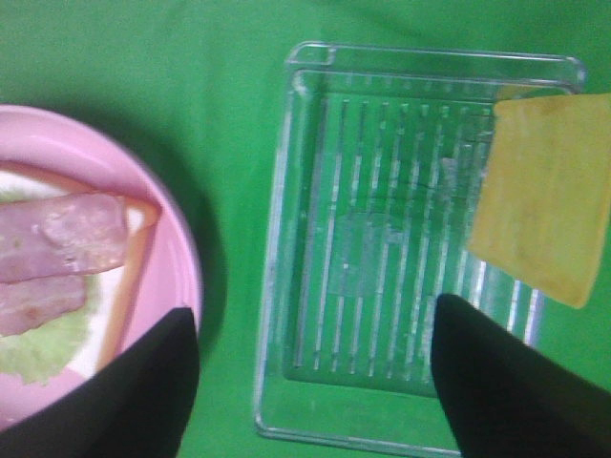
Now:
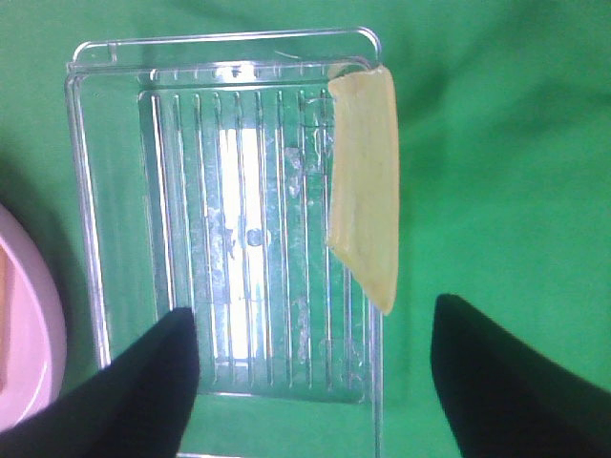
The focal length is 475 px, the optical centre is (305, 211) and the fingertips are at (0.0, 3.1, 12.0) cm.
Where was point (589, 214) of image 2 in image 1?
out of view
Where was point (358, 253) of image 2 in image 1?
[521, 257]
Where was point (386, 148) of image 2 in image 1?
[592, 165]
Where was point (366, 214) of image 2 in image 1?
[543, 221]
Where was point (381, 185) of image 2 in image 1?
[577, 195]
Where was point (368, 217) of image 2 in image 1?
[546, 223]
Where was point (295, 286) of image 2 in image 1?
[428, 286]
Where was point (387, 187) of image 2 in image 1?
[589, 199]
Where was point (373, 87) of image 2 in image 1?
[579, 110]
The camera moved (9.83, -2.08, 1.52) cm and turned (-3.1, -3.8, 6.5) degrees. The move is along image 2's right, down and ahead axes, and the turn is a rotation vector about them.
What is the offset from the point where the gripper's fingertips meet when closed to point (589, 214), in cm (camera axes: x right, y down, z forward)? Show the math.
Match in image 1: out of view, so can't triangulate
Estimated depth ≈ 23.1 cm
Right of the camera ≈ 13.6 cm
Down from the camera ≈ 0.1 cm
From the fingertips = (right, down, depth) − fingertips = (13.6, 0.1, 23.1) − (0.0, 3.1, 12.0) = (13.6, -3.0, 11.1) cm
Between the fingers? no
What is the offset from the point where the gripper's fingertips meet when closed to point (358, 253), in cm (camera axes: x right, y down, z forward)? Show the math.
Match in image 1: (521, 257)
Lens distortion: small
Corrected for the turn = (521, 257) rotated by (3.1, 3.8, -6.5) degrees = (562, 205)
Shift in x = 562 − 358 = 204 px
Pixels from centre = 562 − 305 = 257 px
Depth = (focal length × move right − pixels from centre × move ahead) ÷ shift = (475 × 9.83 − 257 × 1.52) ÷ 204 = (4669.25 − 390.64) ÷ 204 = 4278.61 ÷ 204 = 21.0 cm
Right of the camera = (x − centre x) × depth ÷ focal length = (358 − 305) × 21.0 ÷ 475 = 2.3 cm
Down from the camera = (y − centre y) × depth ÷ focal length = (253 − 211) × 21.0 ÷ 475 = 1.9 cm
From the fingertips = (right, down, depth) − fingertips = (2.3, 1.9, 21.0) − (0.0, 3.1, 12.0) = (2.3, -1.2, 9.0) cm
Between the fingers? no
